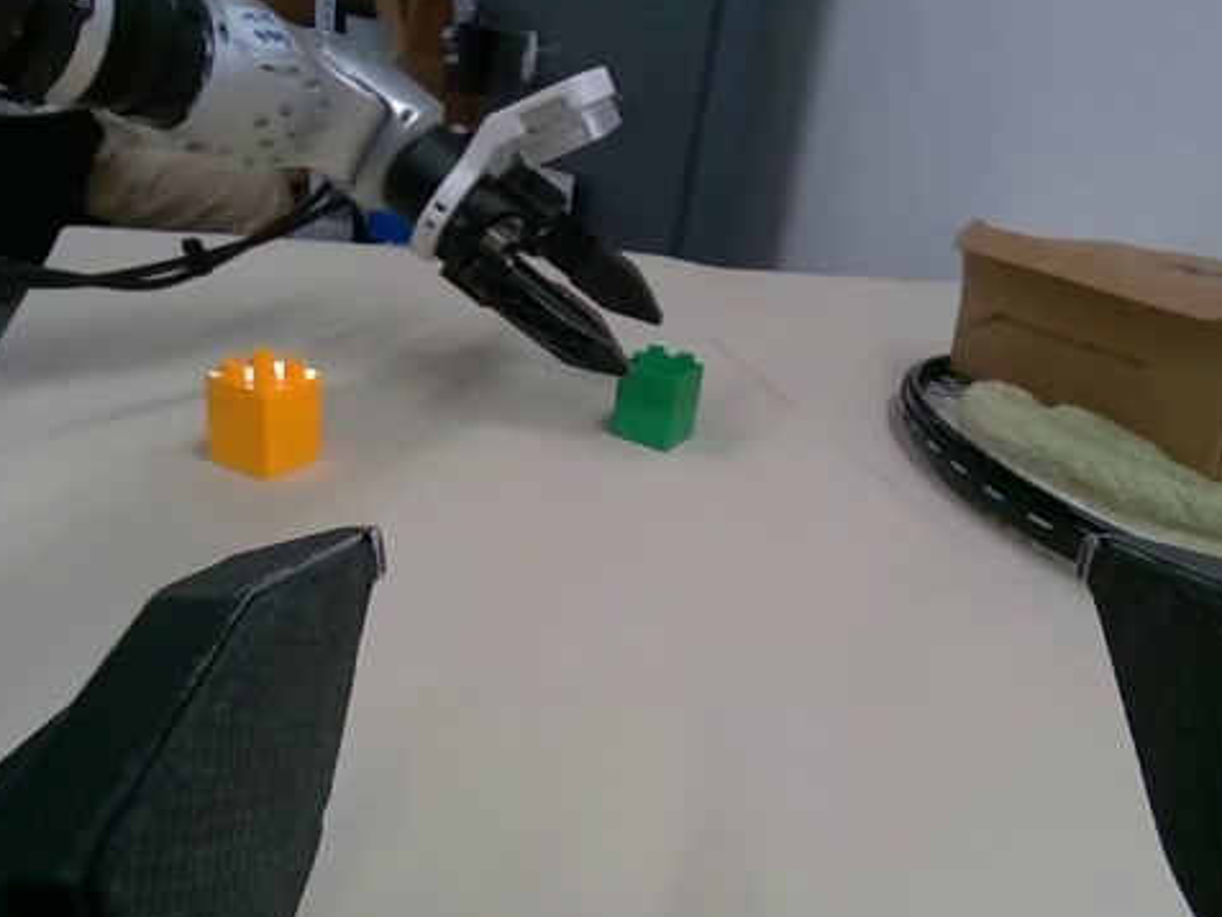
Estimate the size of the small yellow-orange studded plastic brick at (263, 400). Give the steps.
True size ≈ 4.7 cm
Edges: (263, 349), (263, 477)
Size in pixels = 477 − 349 = 128 px
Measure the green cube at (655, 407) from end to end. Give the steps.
True size ≈ 4.2 cm
Edges: (646, 446), (669, 355)
Size in pixels = √((669 − 646)² + (446 − 355)²) = 94 px
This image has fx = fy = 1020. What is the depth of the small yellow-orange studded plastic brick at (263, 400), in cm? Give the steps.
Distance = focal length × true size / size in pixels = 1020 × 4.7 / 128 = 37.5 cm
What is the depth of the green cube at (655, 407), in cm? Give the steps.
Distance = focal length × true size / size in pixels = 1020 × 4.2 / 94 = 45.6 cm
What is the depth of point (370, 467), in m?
0.398
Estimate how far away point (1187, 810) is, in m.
0.080
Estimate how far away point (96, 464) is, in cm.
36.8
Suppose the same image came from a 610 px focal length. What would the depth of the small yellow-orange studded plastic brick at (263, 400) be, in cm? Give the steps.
Distance = focal length × true size / size in pixels = 610 × 4.7 / 128 = 22.4 cm
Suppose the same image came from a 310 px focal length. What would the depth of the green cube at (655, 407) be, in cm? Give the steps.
Distance = focal length × true size / size in pixels = 310 × 4.2 / 94 = 13.9 cm
